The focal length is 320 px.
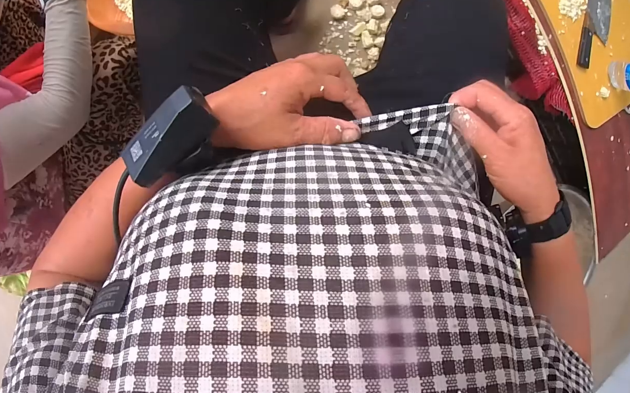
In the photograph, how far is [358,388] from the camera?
0.365 feet

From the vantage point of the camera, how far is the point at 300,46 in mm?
735

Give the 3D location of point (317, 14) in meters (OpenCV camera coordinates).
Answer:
(0.008, -0.464, 0.702)

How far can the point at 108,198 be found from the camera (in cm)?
20.8

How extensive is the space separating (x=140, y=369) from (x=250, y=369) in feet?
0.167

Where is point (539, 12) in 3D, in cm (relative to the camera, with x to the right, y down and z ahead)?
(44.5, -38.3, 42.7)

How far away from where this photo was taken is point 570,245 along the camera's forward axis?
0.910 metres

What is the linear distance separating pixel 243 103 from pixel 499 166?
207mm

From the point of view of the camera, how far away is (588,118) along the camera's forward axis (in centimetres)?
48.1

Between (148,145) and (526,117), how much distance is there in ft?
0.927

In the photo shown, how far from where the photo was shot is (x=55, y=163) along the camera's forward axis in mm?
365

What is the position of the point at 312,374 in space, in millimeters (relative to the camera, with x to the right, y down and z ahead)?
(-1, 72, 114)

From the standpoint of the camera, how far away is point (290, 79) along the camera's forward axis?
0.228 m

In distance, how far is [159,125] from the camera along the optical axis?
17.3 centimetres

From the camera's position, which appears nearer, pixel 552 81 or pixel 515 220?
pixel 515 220

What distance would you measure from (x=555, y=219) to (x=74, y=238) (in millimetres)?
410

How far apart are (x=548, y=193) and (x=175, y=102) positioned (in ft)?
0.938

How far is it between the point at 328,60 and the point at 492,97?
0.483ft

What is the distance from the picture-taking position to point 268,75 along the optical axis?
22.7cm
